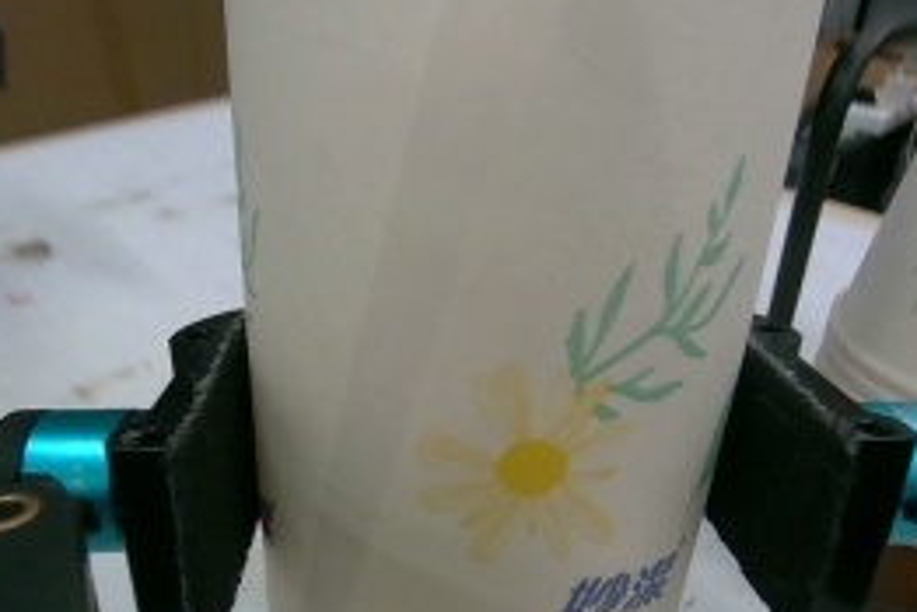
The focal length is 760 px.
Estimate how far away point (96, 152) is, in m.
0.517
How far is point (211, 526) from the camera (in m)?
0.075
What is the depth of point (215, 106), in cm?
60.2
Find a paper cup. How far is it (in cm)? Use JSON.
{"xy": [512, 141], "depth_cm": 5.6}
